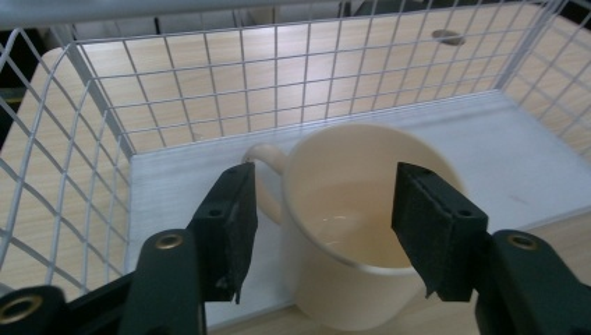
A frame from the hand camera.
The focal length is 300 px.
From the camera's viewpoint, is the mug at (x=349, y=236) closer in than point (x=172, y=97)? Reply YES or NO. YES.
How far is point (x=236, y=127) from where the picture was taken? Around 29.9 centimeters.
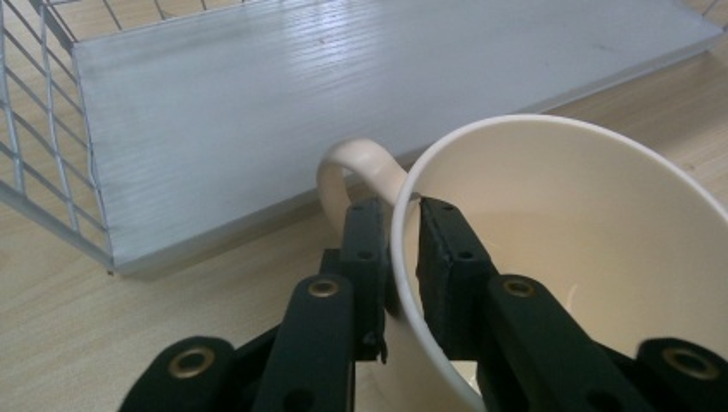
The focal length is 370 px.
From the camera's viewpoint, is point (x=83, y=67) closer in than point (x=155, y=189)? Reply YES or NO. NO.
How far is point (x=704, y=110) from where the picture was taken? Around 24.0 centimeters.
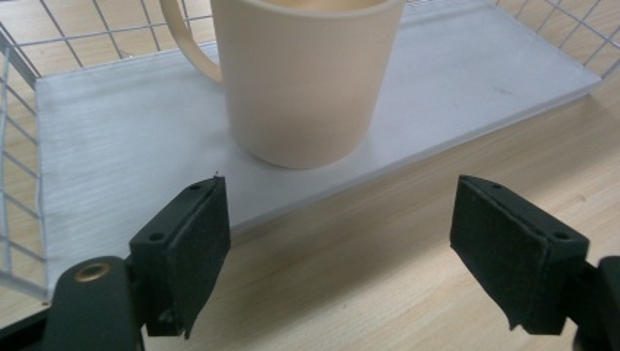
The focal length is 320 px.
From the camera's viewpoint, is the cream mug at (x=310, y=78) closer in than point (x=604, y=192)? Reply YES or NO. YES.
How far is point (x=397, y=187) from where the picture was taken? Around 19.8 centimeters.
